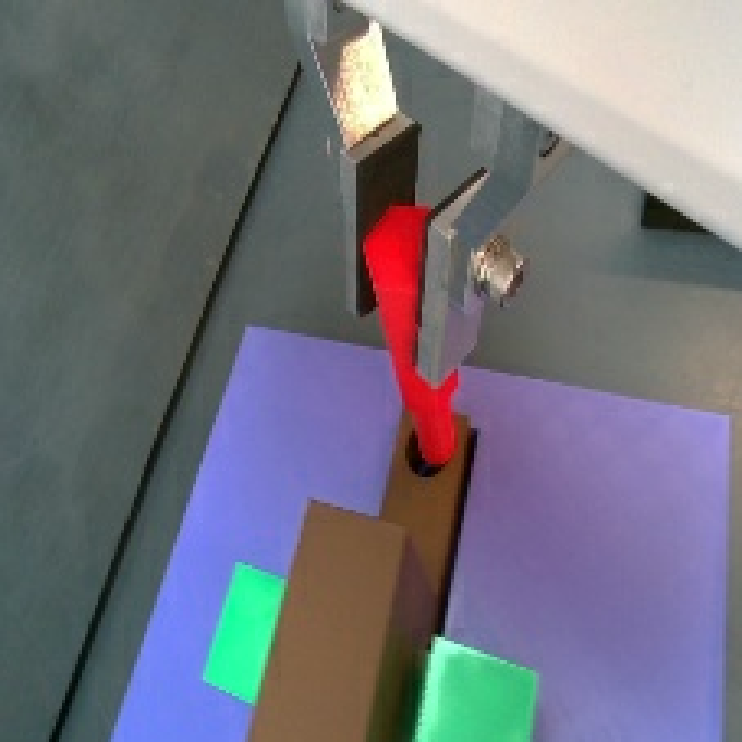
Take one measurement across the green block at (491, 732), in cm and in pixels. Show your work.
True span: about 3.0 cm
Edge pixels: (421, 720), (530, 740)
Apparent span = sqrt((530 - 421)^2 + (740 - 720)^2) = 111 px
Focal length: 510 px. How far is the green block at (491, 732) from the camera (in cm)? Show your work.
Depth = focal length * true span / apparent span = 510 * 3.0 / 111 = 13.8 cm
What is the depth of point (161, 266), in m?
0.34
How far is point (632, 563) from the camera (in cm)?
19.6
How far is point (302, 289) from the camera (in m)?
0.35
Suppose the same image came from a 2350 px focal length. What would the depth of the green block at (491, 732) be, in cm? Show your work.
Depth = focal length * true span / apparent span = 2350 * 3.0 / 111 = 63.5 cm
